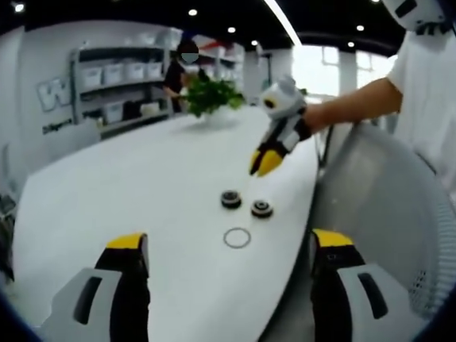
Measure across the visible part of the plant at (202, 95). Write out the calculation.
Physical span ≈ 29.4 cm
Opposite edges: (185, 99), (235, 88)
Apparent span = √((235 − 185)² + (99 − 88)²) = 51 px
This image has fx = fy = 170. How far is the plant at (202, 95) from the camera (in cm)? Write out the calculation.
Distance from the camera = focal length × physical span ÷ apparent span = 170 × 29.4 ÷ 51 = 98.0 cm
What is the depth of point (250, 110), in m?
1.59
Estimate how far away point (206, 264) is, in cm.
21.0
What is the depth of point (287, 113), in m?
0.30
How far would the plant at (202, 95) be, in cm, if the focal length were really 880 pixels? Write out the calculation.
Distance from the camera = focal length × physical span ÷ apparent span = 880 × 29.4 ÷ 51 = 507.3 cm
